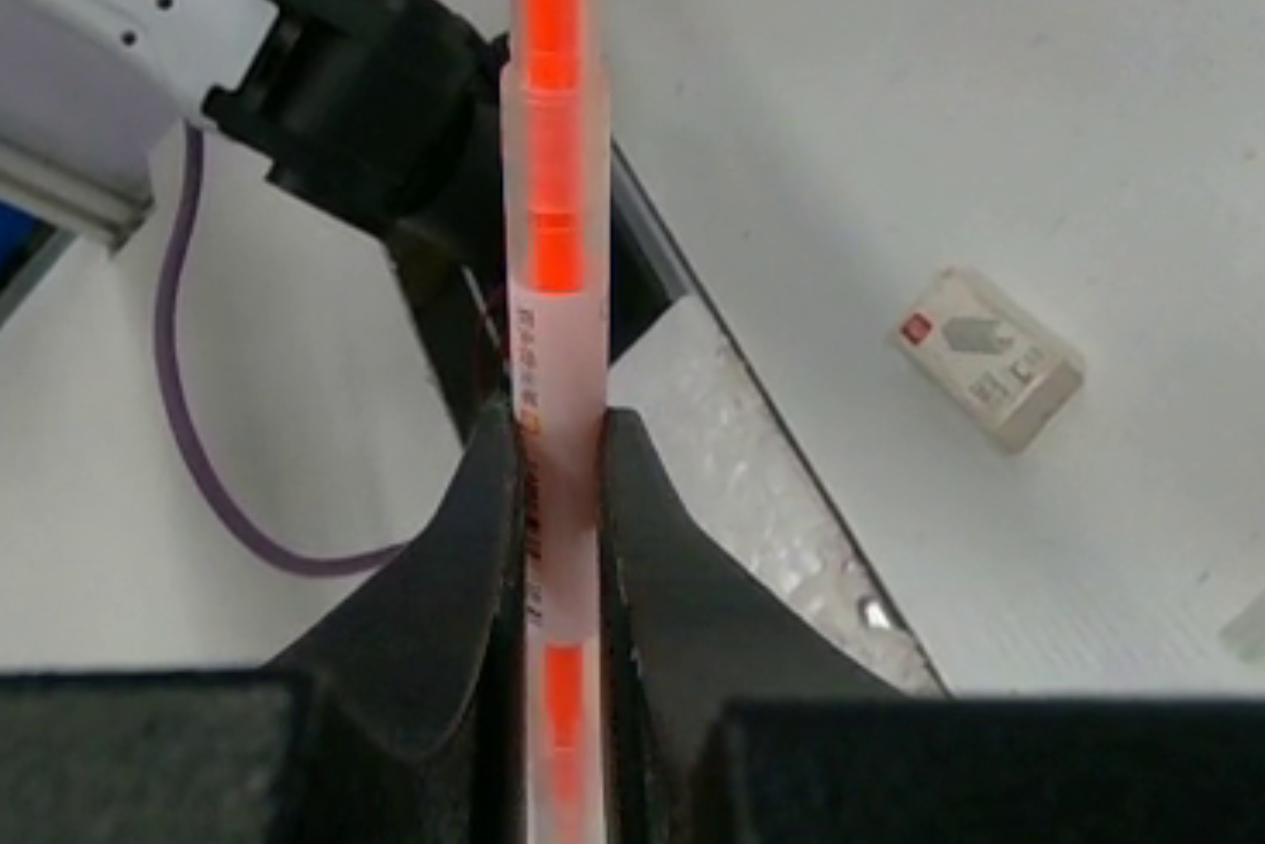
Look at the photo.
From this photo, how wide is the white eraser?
roughly 3.3cm
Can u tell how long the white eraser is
roughly 5.3cm
